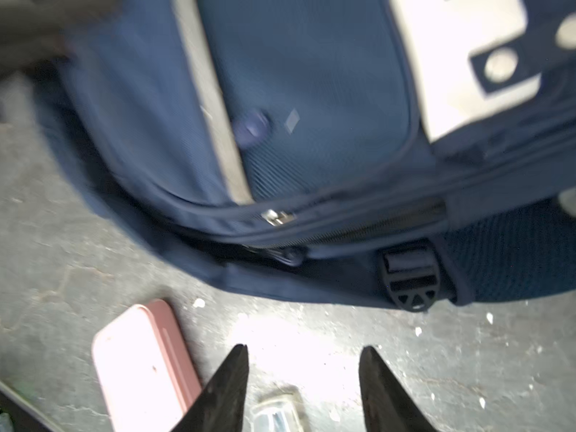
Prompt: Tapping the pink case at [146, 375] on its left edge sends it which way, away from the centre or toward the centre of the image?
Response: Toward the centre

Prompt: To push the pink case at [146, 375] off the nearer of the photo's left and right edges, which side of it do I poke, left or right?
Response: Right

